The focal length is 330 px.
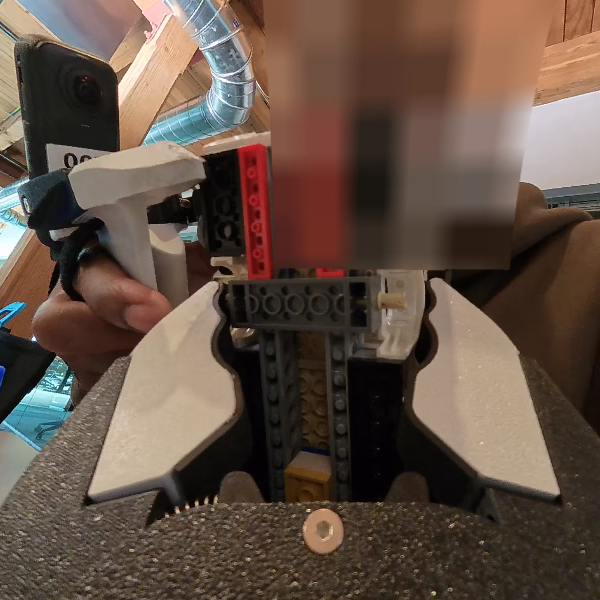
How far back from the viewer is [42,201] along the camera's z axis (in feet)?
0.46

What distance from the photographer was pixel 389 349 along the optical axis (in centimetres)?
10.0

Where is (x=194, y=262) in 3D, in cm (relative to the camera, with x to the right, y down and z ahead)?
(-6.6, -2.3, 21.8)

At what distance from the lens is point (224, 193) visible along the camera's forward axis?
11.3cm

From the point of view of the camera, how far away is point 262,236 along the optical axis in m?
0.11

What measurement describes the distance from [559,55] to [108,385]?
9.321 feet

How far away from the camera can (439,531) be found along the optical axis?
4.8cm

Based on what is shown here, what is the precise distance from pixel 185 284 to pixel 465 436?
0.16 m

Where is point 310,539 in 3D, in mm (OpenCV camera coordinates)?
(2, 36, 49)

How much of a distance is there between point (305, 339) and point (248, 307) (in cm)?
2.1

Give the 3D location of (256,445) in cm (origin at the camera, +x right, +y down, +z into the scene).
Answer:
(-1.5, 5.2, 11.9)

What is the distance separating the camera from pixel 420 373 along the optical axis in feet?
0.26

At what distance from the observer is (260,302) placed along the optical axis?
0.11 metres

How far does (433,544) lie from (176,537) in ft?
0.12

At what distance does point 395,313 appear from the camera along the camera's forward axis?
0.10 metres

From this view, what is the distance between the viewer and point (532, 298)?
0.26 m

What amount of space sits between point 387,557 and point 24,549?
0.181 ft
